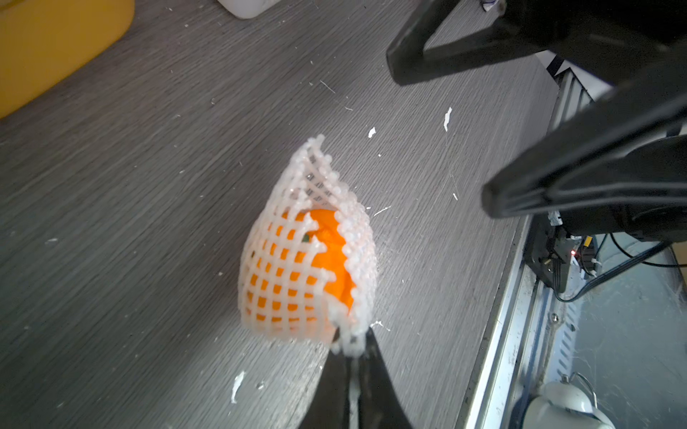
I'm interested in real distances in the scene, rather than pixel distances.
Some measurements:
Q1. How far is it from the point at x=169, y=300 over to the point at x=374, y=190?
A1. 16.5 centimeters or so.

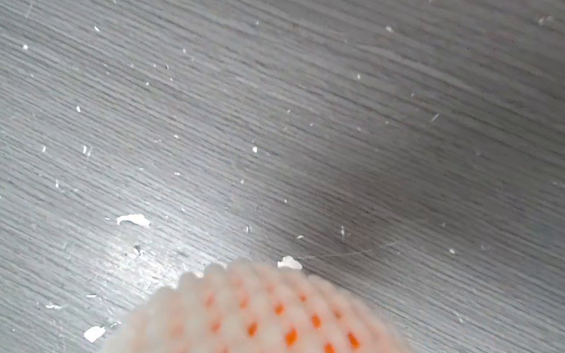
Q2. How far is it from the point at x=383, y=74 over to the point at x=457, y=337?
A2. 10.6 centimeters or so.

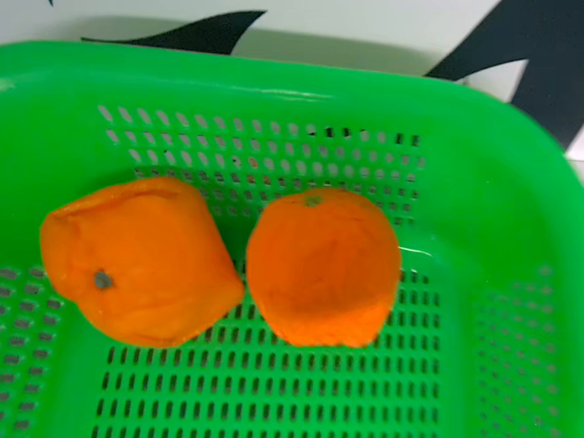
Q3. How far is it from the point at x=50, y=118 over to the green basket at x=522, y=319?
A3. 20.0 centimeters or so.

